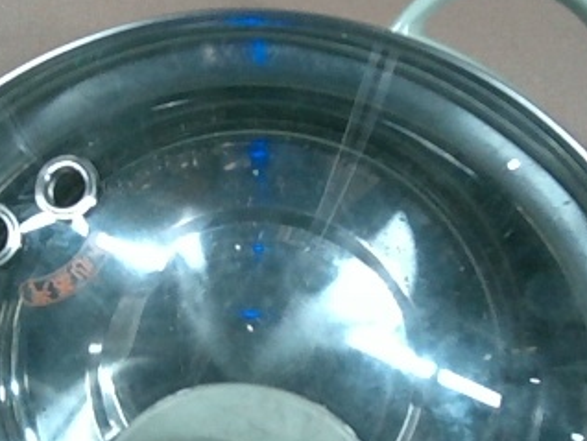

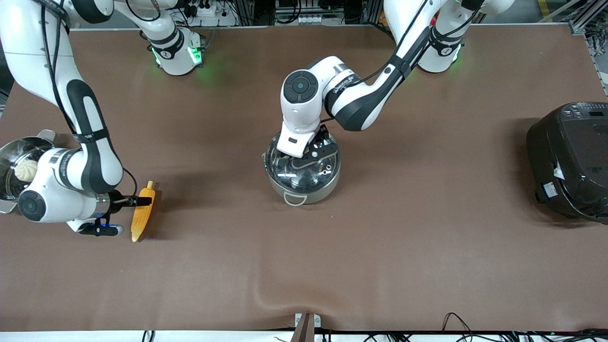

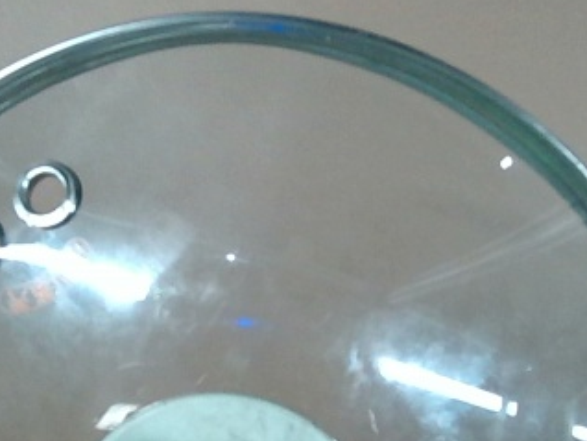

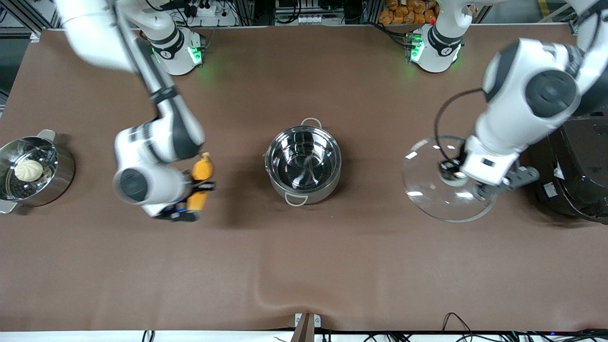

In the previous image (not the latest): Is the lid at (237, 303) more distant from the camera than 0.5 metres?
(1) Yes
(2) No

(2)

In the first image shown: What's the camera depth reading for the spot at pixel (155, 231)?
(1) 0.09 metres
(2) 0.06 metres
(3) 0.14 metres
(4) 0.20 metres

(4)

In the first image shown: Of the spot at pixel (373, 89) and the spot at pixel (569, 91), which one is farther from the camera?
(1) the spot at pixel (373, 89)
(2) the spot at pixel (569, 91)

(2)

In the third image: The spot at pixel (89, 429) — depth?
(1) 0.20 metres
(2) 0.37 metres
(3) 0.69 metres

(1)

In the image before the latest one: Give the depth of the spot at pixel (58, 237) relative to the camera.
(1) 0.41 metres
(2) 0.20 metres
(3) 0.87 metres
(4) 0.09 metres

(2)

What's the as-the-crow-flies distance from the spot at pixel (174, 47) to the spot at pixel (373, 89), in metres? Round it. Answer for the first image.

0.05 metres

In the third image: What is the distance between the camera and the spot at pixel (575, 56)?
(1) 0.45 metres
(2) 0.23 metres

(1)

